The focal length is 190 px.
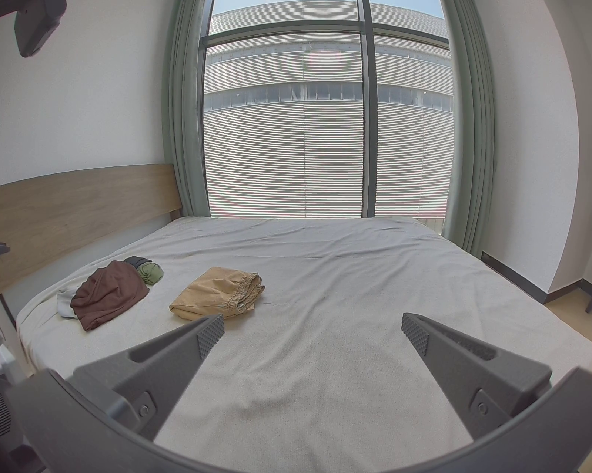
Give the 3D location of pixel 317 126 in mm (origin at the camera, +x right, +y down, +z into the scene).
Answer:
(164, -872, 1376)

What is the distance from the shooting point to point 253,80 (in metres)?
1.293

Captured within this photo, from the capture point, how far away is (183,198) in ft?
4.994

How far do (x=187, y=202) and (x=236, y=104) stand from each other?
36.63 inches

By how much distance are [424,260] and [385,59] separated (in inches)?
60.74

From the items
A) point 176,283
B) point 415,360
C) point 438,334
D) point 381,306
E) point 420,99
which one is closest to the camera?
point 438,334

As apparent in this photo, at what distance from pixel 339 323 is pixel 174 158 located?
170.5cm

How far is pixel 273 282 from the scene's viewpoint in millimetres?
674

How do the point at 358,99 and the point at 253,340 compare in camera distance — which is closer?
the point at 253,340

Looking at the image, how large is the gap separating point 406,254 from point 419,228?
19.10 inches

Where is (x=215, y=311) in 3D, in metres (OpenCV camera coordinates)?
(-0.215, 0.200, 0.482)

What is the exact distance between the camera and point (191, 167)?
55.51 inches

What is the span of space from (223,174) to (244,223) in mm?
526

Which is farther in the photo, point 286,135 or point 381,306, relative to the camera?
point 286,135

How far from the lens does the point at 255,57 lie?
4.001ft

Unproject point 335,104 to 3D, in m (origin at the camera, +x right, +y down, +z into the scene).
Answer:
(0.307, -1.051, 1.303)

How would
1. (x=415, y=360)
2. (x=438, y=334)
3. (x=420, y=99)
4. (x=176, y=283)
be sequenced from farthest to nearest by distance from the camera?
(x=420, y=99) > (x=176, y=283) > (x=415, y=360) > (x=438, y=334)

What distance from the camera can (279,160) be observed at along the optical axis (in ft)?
4.878

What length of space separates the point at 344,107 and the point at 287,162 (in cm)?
64.8

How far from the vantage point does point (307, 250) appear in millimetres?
919

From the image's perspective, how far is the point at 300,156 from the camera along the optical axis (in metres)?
1.465

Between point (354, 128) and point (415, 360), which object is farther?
point (354, 128)

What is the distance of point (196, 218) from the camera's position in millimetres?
1516
